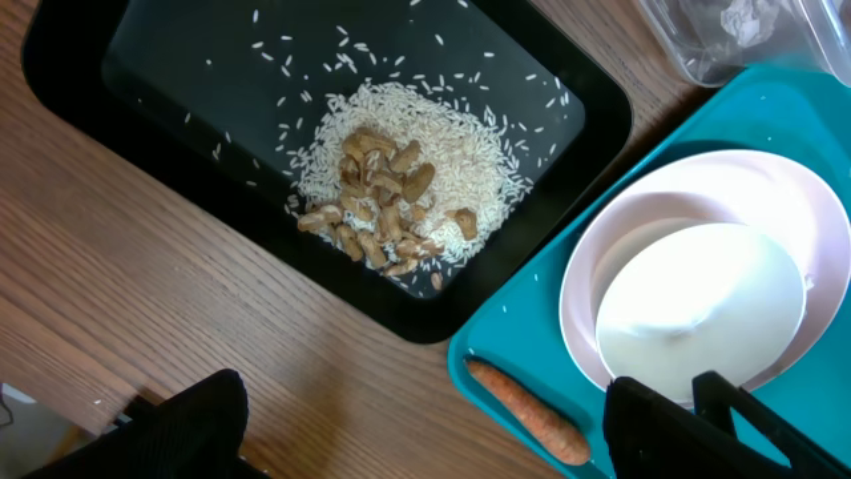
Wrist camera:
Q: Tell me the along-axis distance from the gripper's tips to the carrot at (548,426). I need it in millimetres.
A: About 153 millimetres.
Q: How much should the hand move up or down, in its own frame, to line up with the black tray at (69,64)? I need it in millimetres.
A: Up 55 millimetres.
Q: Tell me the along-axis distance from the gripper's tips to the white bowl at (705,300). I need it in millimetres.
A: About 179 millimetres.
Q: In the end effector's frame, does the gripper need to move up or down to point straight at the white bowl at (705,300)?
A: Down.
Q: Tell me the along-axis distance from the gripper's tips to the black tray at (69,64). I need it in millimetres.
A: About 187 millimetres.
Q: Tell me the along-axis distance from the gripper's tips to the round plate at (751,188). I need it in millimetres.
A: About 182 millimetres.
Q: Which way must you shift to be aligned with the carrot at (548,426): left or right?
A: Right.
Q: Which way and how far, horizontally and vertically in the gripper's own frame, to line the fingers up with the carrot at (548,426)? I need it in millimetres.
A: Right 89 millimetres, down 189 millimetres.
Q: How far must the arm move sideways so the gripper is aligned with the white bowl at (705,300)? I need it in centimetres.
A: Right 19.4 centimetres.
